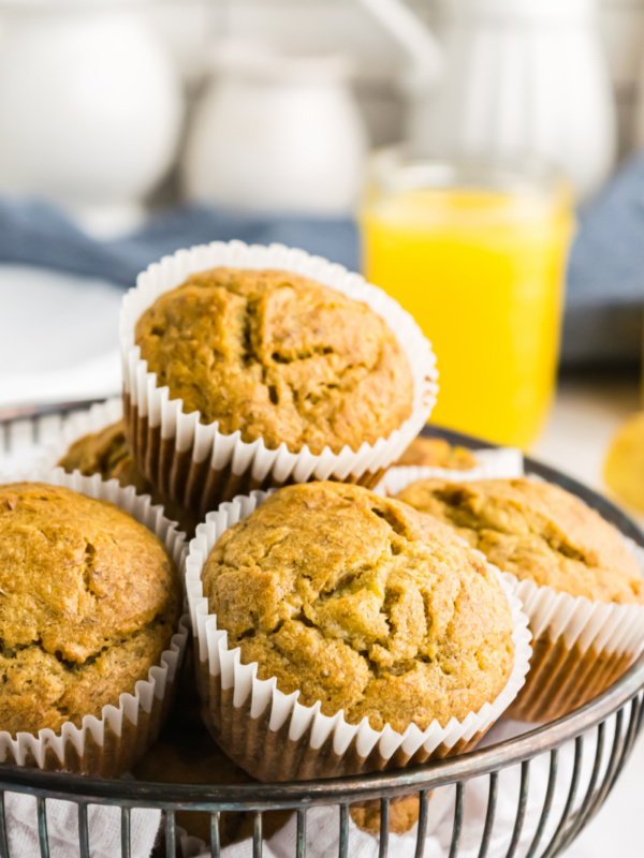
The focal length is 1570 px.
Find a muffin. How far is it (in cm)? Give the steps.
Pixel: (355, 620)
Edges: (191, 565), (510, 675)
Span in pixels = sqrt((510 - 191)**2 + (675 - 565)**2) = 337 px
Actual span ~ 7.3 cm
Distance = focal length * actual span / span in pixels = 1570 * 7.3 / 337 = 34.0 cm
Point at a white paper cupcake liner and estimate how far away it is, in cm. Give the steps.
Pixel: (298, 726)
Edges: (195, 655), (466, 749)
Span in pixels = sqrt((466 - 195)**2 + (749 - 655)**2) = 287 px
Actual span ~ 6.1 cm
Distance = focal length * actual span / span in pixels = 1570 * 6.1 / 287 = 33.4 cm
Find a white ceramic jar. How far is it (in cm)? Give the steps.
Pixel: (277, 134)
Edges: (191, 132), (365, 138)
Span in pixels = sqrt((365 - 191)**2 + (138 - 132)**2) = 174 px
Actual span ~ 8.6 cm
Distance = focal length * actual span / span in pixels = 1570 * 8.6 / 174 = 77.6 cm
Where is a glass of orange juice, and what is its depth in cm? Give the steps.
Pixel: (477, 281)
Edges: (438, 161), (526, 446)
Span in pixels = sqrt((526 - 438)**2 + (446 - 161)**2) = 298 px
Actual span ~ 10.9 cm
Distance = focal length * actual span / span in pixels = 1570 * 10.9 / 298 = 57.4 cm
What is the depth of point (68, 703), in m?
0.336
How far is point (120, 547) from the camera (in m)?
0.352
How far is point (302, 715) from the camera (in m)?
0.330
